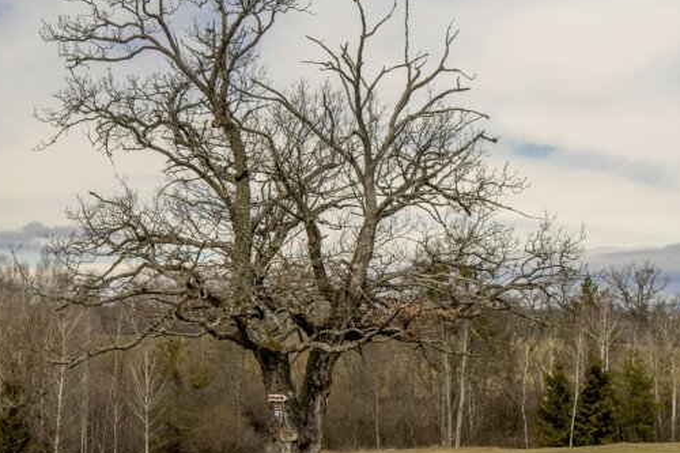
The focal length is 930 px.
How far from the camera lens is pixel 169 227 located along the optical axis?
25.0m

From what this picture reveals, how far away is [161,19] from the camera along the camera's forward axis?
2686 centimetres

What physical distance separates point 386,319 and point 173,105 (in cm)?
855

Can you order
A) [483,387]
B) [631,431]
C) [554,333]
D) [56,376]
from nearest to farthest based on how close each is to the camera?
[554,333] → [56,376] → [631,431] → [483,387]

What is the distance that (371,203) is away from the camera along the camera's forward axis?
1015 inches

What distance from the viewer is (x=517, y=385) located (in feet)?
265

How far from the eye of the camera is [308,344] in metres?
24.4

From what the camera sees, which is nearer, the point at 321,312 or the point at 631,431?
the point at 321,312

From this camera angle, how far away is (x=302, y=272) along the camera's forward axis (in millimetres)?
24896

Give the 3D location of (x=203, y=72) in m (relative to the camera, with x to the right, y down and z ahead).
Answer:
(-3.94, -4.43, 26.57)

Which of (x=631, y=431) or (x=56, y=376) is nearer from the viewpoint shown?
(x=56, y=376)

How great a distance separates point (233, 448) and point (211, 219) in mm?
51980

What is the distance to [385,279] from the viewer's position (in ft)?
83.0

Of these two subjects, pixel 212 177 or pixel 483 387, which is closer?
pixel 212 177

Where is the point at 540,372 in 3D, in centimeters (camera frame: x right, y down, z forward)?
(1619, 1178, 7598)

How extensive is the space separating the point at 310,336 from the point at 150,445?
159 feet

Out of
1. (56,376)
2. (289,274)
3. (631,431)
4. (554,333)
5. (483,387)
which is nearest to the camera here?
(289,274)

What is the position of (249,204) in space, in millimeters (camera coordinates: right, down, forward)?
(-2427, -583, 24734)

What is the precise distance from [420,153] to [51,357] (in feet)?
39.3

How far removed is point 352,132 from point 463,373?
4041 centimetres

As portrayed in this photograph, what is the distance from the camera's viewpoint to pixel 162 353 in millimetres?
73515

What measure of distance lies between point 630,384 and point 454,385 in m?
16.0

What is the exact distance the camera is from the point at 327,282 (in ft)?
82.4
